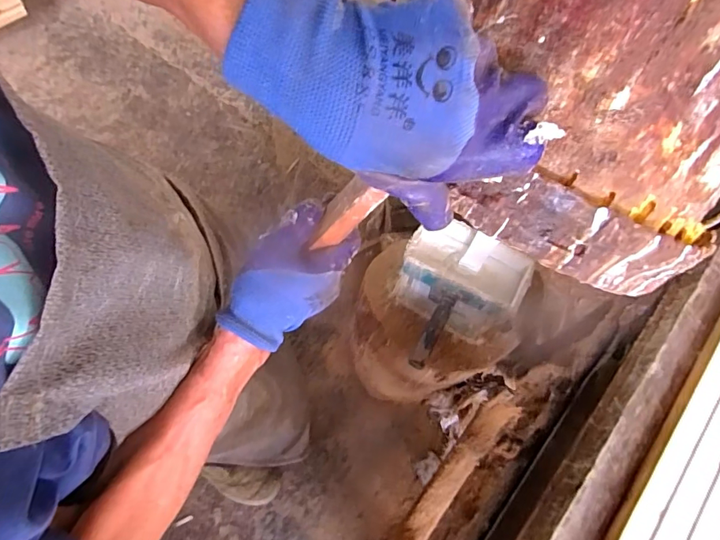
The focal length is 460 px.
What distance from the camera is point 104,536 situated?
306 mm

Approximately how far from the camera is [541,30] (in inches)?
10.06

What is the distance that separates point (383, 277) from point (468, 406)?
0.42 metres

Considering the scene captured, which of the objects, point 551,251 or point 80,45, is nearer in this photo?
point 551,251

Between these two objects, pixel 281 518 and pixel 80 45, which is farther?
pixel 80 45

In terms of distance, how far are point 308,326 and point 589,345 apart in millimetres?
875

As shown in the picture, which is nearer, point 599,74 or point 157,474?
point 599,74

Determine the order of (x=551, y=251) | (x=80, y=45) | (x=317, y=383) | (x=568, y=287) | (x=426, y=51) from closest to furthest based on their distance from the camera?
(x=426, y=51), (x=551, y=251), (x=568, y=287), (x=317, y=383), (x=80, y=45)

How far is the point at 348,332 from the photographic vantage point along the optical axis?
1.31m

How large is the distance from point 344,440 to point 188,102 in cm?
130.4

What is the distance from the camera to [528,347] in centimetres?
95.5

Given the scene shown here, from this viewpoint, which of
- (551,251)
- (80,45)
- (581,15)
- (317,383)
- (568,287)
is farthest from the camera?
(80,45)

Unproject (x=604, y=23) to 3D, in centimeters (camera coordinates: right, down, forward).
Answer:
(12.9, -12.9, 24.2)

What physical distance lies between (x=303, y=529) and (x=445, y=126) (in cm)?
117.0

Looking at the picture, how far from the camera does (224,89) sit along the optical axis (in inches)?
67.33

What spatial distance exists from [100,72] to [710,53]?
207.4cm

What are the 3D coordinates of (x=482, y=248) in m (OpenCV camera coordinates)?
(0.192, -0.034, 0.723)

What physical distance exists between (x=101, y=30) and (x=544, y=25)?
2173mm

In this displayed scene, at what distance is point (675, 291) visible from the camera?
480mm

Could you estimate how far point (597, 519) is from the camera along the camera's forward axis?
0.35 meters

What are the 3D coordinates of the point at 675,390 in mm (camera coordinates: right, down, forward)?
(273, 105, 399)

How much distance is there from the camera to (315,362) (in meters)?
1.30

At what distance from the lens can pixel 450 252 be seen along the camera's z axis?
76.2 centimetres
